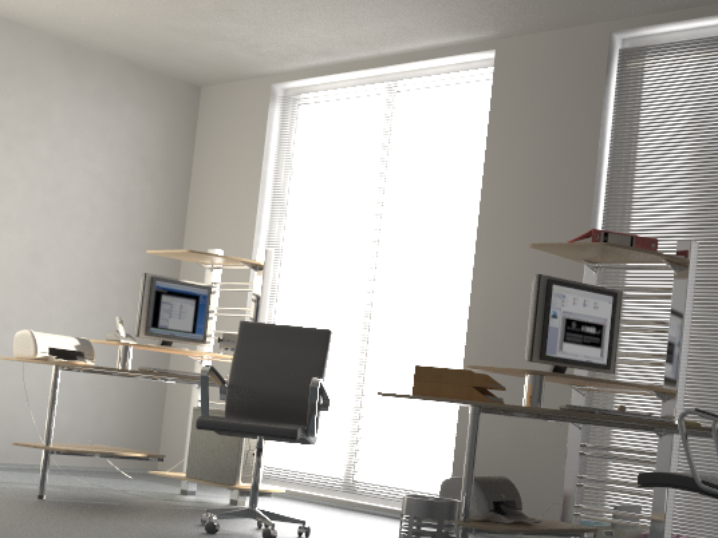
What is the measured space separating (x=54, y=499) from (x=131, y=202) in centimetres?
306

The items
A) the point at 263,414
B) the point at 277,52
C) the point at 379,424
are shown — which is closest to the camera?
the point at 263,414

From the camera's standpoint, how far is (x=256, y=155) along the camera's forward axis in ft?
28.6

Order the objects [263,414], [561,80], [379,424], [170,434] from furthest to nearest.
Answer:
[170,434] > [379,424] > [561,80] > [263,414]

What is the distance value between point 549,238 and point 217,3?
2.45m

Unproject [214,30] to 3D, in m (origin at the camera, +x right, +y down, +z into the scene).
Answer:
(-0.93, -1.54, 7.81)

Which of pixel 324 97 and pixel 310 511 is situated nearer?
pixel 310 511

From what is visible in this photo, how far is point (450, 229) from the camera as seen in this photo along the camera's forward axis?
7.62 m

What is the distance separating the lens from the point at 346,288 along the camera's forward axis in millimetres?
8162

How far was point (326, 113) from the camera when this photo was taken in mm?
8380

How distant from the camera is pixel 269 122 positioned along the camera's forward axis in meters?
8.72

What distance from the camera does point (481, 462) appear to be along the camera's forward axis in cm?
694

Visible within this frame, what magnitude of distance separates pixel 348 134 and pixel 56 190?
2.07m

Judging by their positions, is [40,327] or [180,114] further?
[180,114]

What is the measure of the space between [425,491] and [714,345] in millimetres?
2067

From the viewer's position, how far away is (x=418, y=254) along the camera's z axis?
777 cm

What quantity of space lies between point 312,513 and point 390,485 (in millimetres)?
737

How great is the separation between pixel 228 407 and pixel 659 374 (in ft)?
7.55

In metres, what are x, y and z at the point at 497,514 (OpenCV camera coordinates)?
(0.53, 0.94, 4.49)

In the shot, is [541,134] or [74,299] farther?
[74,299]

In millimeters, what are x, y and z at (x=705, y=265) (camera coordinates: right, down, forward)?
(1822, -16, 6267)

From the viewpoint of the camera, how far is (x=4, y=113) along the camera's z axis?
8032 mm

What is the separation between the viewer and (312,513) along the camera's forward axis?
7066mm
